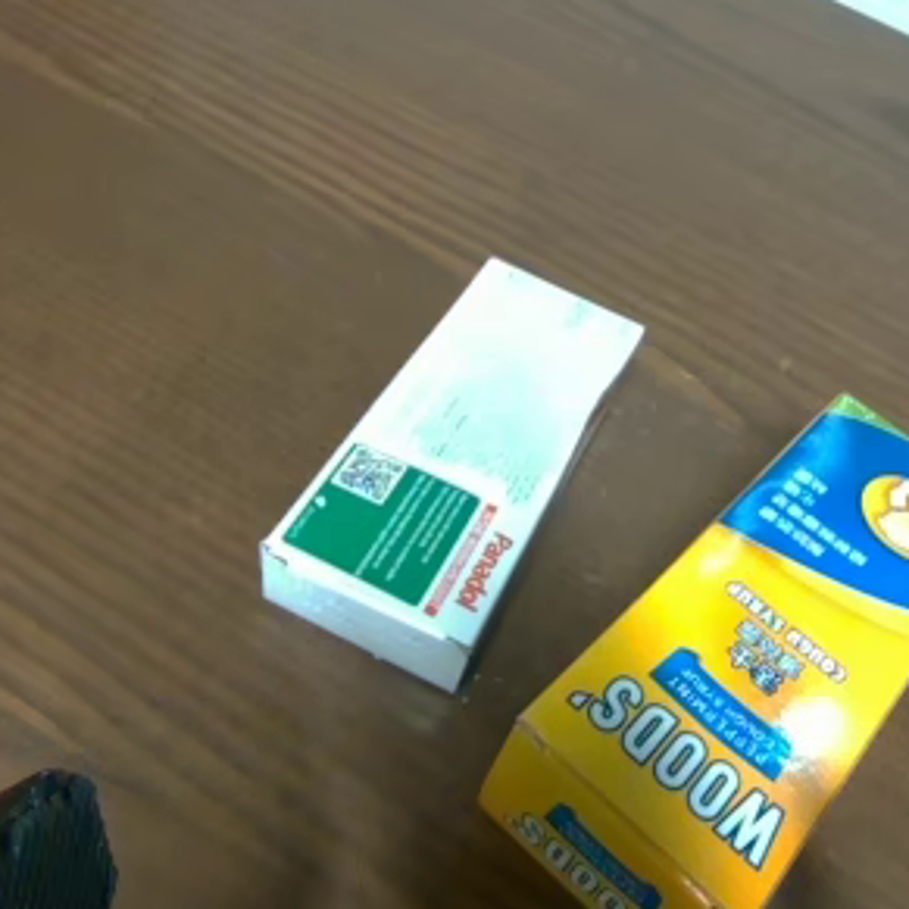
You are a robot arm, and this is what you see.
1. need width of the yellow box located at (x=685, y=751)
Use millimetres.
I'd say 54 millimetres.
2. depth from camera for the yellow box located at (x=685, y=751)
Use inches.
I'd estimate 7.8 inches.
